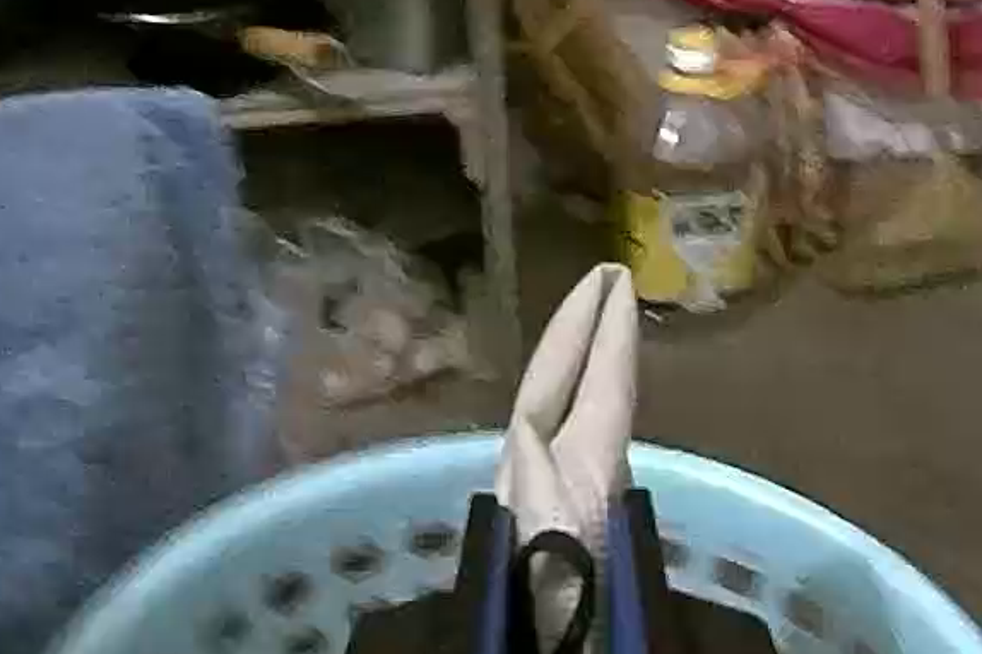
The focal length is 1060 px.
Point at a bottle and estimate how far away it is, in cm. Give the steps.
Location: (697, 223)
Edge pixels: (686, 316), (708, 28)
Apparent span = √((708 - 686)² + (316 - 28)²) = 289 px
True span ≈ 32.1 cm
Distance = focal length × true span / apparent span = 1060 × 32.1 / 289 = 117.7 cm
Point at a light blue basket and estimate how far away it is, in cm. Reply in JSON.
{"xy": [230, 617], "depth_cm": 27.6}
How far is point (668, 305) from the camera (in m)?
1.208
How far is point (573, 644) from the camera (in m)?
0.103
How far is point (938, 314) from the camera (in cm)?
123.3
